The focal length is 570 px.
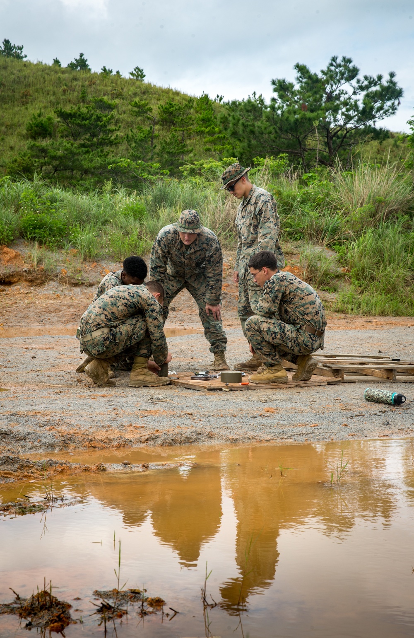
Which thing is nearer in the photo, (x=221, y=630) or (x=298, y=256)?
(x=221, y=630)

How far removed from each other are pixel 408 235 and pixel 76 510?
13373 millimetres

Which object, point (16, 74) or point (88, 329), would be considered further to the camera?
point (16, 74)

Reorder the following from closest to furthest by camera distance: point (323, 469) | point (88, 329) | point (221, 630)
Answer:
point (221, 630), point (323, 469), point (88, 329)

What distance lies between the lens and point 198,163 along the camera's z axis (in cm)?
2064

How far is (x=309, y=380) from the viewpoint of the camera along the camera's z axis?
600 cm

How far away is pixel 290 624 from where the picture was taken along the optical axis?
73.1 inches

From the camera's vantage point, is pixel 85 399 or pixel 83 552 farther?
pixel 85 399

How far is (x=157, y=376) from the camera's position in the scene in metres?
6.00

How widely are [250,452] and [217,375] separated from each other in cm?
240

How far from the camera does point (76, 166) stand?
75.8ft

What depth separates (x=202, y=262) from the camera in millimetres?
6672

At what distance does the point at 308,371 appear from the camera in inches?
234

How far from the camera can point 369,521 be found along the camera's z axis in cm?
270

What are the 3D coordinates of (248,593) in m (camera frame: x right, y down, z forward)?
(0.15, 1.00, 2.07)

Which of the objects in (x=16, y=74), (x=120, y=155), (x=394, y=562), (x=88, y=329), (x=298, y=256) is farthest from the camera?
(x=16, y=74)

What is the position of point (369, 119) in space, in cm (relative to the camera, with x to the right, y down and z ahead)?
(587, -718, 2062)

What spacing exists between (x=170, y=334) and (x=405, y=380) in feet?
16.6

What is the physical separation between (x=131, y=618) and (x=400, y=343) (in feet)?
25.1

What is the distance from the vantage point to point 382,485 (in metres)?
3.19

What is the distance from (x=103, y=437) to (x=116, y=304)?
69.6 inches

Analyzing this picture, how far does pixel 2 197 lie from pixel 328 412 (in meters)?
12.1

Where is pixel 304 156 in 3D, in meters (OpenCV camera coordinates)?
(3.35, -5.60, 19.70)
